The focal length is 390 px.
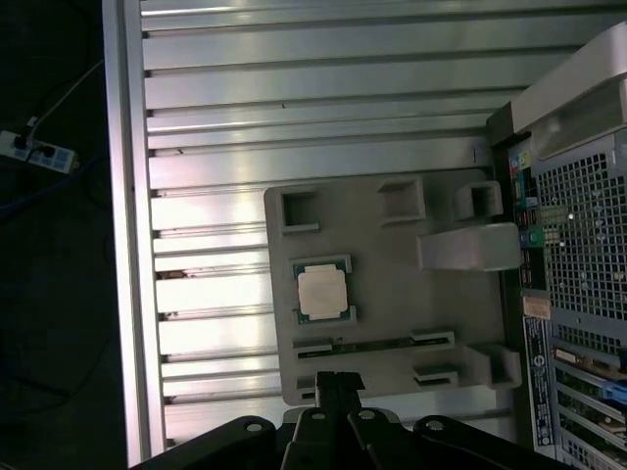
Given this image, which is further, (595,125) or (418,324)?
(418,324)

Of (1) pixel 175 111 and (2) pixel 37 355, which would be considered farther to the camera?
(2) pixel 37 355

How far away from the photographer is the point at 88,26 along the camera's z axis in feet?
3.949

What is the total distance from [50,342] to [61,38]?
93.9cm

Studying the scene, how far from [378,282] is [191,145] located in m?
0.225

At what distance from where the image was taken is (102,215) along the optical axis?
116.9 centimetres

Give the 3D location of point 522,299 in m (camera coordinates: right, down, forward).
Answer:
(0.197, 0.055, 0.360)

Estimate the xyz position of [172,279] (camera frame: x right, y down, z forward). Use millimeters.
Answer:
(-133, 37, 372)

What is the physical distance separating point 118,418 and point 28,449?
28.1 centimetres

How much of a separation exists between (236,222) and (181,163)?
0.079m

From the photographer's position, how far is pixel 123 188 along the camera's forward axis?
0.372m

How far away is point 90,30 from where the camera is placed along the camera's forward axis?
3.948 ft

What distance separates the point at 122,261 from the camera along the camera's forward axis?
0.369 m

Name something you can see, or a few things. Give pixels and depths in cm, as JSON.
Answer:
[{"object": "rail", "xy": [122, 244], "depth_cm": 37.0}, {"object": "cpu", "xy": [321, 290], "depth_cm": 35.4}, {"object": "power strip", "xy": [34, 152], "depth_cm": 115.8}]

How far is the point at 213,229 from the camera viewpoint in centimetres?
37.6

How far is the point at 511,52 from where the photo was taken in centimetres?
39.0

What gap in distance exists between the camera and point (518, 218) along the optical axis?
0.356 metres
